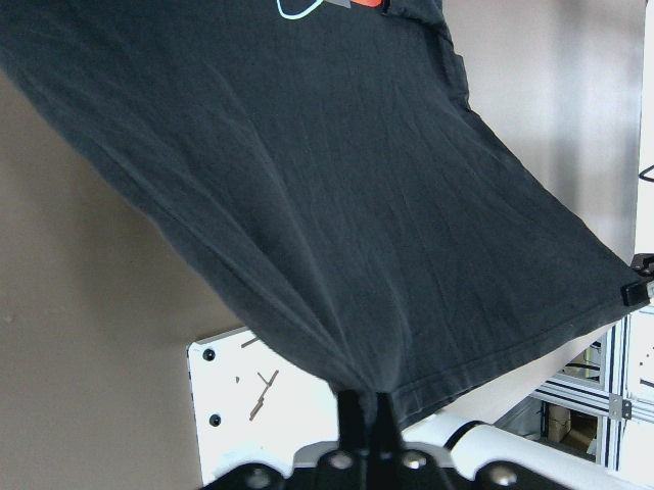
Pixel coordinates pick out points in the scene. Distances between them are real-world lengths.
| the spot at (205,125) / the spot at (192,54) distance | 54 mm. |
| the spot at (406,162)–the spot at (128,402) distance | 355 mm. |
| closer to viewer the spot at (415,316) vs the spot at (205,125) | The spot at (205,125). |
| the spot at (128,402) camera depth | 329 mm. |
